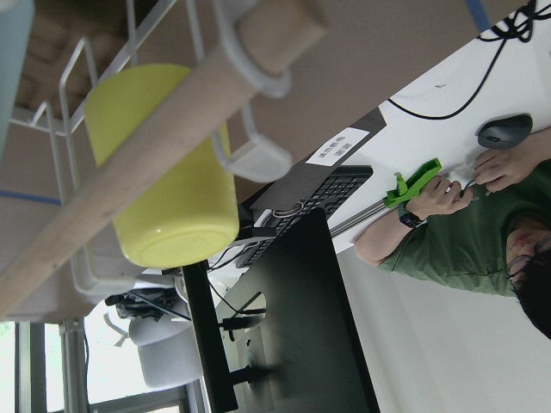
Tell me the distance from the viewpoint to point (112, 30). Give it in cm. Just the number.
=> 25.7
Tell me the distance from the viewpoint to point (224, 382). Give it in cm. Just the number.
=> 61.2
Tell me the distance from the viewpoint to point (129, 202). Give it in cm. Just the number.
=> 11.5
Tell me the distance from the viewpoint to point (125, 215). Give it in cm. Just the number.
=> 17.7
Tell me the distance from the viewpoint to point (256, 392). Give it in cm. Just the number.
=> 62.8
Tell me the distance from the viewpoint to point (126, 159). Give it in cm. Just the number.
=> 10.1
